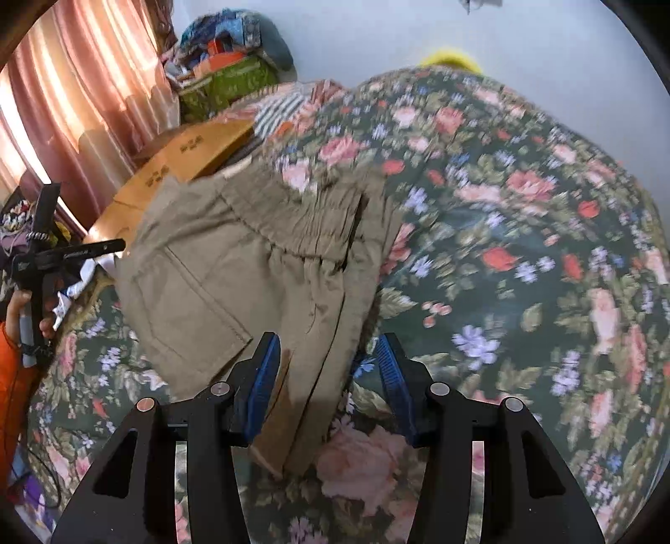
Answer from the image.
The distance of the surface at <204, 405> from the surface at <253, 263> is about 5.1 inches.
The distance of the surface at <290, 255> from the surface at <217, 144> is about 19.8 inches.
The distance of the surface at <533, 241> from the surface at <328, 230> is about 6.0 inches.
Of the two, the surface at <232, 95> and the surface at <217, 144>, the one nearest the camera is the surface at <217, 144>.
Between the surface at <328, 230> and the surface at <533, 241>, the lens is nearest to the surface at <533, 241>.
